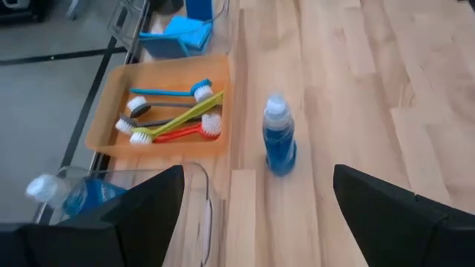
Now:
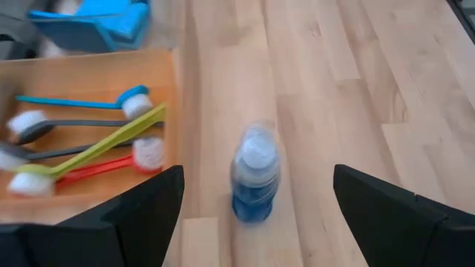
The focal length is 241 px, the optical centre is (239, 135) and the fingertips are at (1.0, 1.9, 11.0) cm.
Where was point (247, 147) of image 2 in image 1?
[269, 104]
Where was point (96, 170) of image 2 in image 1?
[176, 134]
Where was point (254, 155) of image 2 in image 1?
[272, 108]
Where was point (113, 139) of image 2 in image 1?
[187, 115]
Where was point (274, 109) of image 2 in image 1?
[302, 96]
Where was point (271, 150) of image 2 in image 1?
[282, 104]
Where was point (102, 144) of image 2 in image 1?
[179, 118]
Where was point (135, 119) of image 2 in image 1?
[201, 102]
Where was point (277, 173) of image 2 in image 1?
[291, 127]
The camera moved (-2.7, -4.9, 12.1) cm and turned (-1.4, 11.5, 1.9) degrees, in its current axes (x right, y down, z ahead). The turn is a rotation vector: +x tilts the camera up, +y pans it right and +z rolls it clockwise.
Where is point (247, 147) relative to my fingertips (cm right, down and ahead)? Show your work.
Same point in image 1: (269, 104)
Lens distortion: small
Corrected for the turn = (269, 104) rotated by (1.4, -11.5, -1.9) degrees = (219, 98)
Shift in y = 98 − 147 = -49 px
Pixels from centre = 98 − 135 = -37 px
Depth = (focal length × move down − pixels from centre × move ahead) ÷ shift = (241 × (-4.9) − (-37) × 12.1) ÷ (-49) = (-1180.9 − (-447.7)) ÷ (-49) = -733.2 ÷ (-49) = 15.0 cm
Right of the camera = (x − centre x) × depth ÷ focal length = (247 − 239) × 15.0 ÷ 241 = 0.5 cm
Down from the camera = (y − centre y) × depth ÷ focal length = (147 − 135) × 15.0 ÷ 241 = 0.7 cm
Offset = (right, down, depth) − fingertips = (0.5, 0.7, 15.0) − (1.0, 1.9, 11.0) = (-0.5, -1.2, 4.0) cm
Between the fingers? no
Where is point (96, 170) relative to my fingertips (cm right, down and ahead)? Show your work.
Same point in image 1: (176, 134)
Lens distortion: small
Corrected for the turn = (176, 134) rotated by (1.4, -11.5, -1.9) degrees = (121, 131)
Shift in y = 131 − 170 = -39 px
Pixels from centre = 131 − 135 = -4 px
Depth = (focal length × move down − pixels from centre × move ahead) ÷ shift = (241 × (-4.9) − (-4) × 12.1) ÷ (-39) = (-1180.9 − (-48.4)) ÷ (-39) = -1132.5 ÷ (-39) = 29.0 cm
Right of the camera = (x − centre x) × depth ÷ focal length = (96 − 239) × 29.0 ÷ 241 = -17.2 cm
Down from the camera = (y − centre y) × depth ÷ focal length = (170 − 135) × 29.0 ÷ 241 = 4.2 cm
Offset = (right, down, depth) − fingertips = (-17.2, 4.2, 29.0) − (1.0, 1.9, 11.0) = (-18.2, 2.3, 18.0) cm
Between the fingers? no
